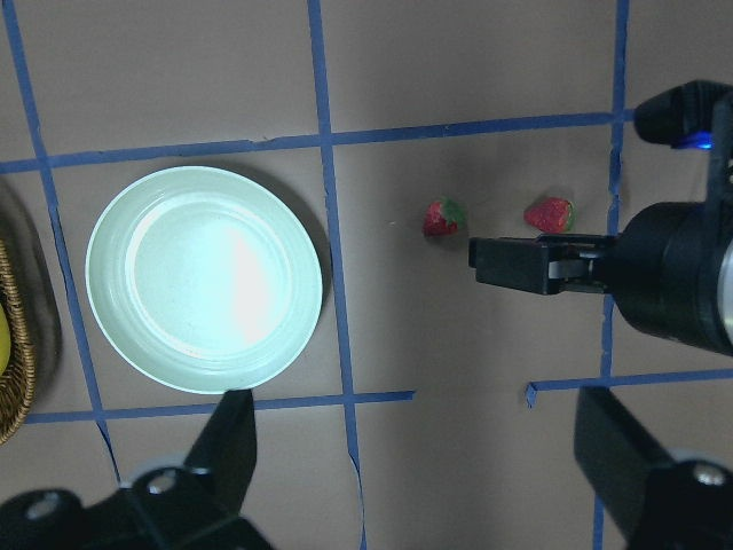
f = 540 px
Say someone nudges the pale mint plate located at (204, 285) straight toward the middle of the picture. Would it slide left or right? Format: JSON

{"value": "right"}

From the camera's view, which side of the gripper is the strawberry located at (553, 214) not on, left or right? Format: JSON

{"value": "left"}

